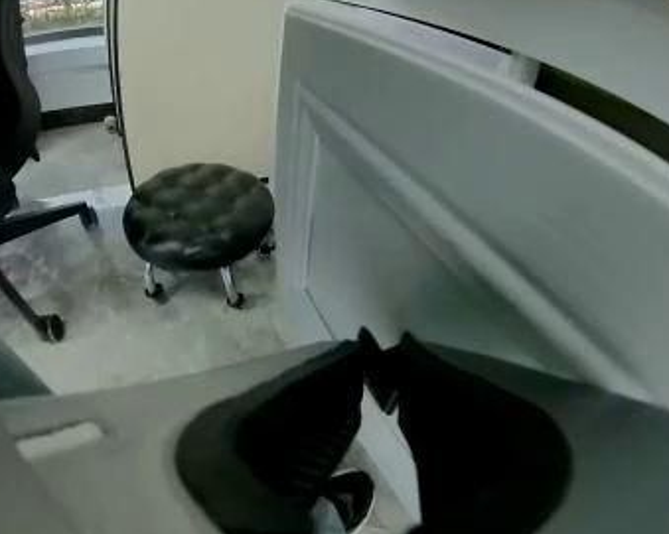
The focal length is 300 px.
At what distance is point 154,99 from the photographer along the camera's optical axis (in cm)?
75.3

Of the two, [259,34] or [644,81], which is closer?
[644,81]

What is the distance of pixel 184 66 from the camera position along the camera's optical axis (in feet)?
2.391

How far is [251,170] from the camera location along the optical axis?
1032mm

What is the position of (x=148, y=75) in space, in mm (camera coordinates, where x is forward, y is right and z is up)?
(704, -571, 522)

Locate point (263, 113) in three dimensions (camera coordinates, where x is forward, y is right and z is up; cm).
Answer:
(92.0, -25.6, 50.9)

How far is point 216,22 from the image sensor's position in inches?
26.79

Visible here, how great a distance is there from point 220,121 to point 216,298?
57.6 centimetres

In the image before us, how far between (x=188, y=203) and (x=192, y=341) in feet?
0.963

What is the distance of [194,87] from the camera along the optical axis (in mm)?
781

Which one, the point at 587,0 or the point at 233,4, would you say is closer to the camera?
the point at 587,0

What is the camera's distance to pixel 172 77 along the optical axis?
0.735 m

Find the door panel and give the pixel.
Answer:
(537, 225)

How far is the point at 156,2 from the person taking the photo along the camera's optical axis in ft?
1.912

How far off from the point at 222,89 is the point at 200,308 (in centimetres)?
65.7

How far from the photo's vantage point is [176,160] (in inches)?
35.28

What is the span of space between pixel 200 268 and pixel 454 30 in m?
0.584

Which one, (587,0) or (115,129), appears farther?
(115,129)
